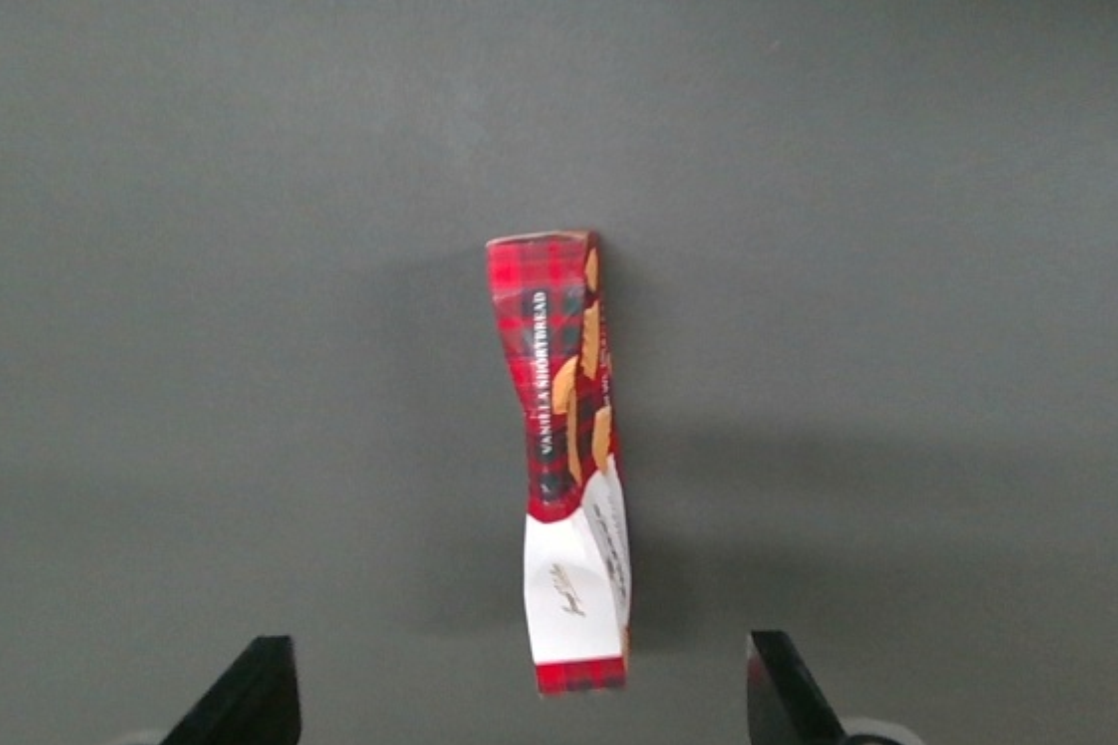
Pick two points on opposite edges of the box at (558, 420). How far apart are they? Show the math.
True size ~ 20.9 cm
Opposite edges: (540, 233), (585, 689)
Size in the image = sqrt((585 - 540)**2 + (689 - 233)**2) = 458 px
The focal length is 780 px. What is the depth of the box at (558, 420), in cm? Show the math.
Distance from the camera = focal length * true size / size in the image = 780 * 20.9 / 458 = 35.6 cm
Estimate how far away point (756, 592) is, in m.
0.446
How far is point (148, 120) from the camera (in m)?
0.411
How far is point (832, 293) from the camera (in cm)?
41.1
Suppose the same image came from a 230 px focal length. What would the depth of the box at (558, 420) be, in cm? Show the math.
Distance from the camera = focal length * true size / size in the image = 230 * 20.9 / 458 = 10.5 cm
